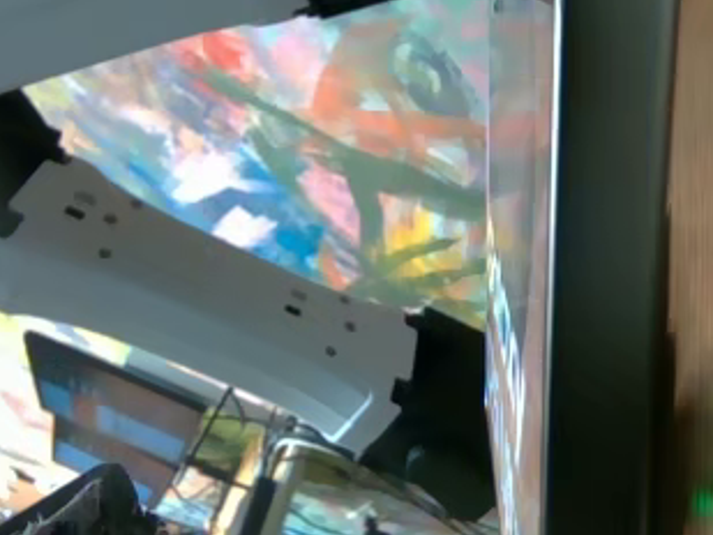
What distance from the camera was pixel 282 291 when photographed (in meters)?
0.38

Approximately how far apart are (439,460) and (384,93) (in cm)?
73.6

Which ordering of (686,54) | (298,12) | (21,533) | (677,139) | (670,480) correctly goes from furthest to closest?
(686,54)
(677,139)
(670,480)
(298,12)
(21,533)

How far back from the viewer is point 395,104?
1049mm

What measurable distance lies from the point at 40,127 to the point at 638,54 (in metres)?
0.33

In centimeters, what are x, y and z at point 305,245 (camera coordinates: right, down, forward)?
(-8.7, -4.2, 143.1)

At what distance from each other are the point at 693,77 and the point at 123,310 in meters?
0.46

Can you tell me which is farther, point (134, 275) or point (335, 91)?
point (335, 91)

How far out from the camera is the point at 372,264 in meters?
1.42

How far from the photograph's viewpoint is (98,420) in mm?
1980

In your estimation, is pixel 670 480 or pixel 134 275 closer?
pixel 134 275

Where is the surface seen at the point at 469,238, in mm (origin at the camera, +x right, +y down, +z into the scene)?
(194, -49, 1253)

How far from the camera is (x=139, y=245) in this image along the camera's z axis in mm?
358

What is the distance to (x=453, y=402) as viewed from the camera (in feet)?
1.27

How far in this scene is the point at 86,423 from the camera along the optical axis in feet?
6.61

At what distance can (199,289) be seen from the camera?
35.9 cm

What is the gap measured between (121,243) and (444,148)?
788 mm

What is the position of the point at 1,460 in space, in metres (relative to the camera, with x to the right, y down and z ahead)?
(-1.347, 0.741, 3.226)

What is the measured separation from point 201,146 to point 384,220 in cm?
31.8

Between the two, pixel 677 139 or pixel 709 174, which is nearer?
pixel 709 174

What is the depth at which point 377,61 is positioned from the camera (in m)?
0.99

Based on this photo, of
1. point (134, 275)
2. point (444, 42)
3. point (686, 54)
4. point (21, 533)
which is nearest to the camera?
point (21, 533)

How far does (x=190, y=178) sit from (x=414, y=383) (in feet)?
3.42
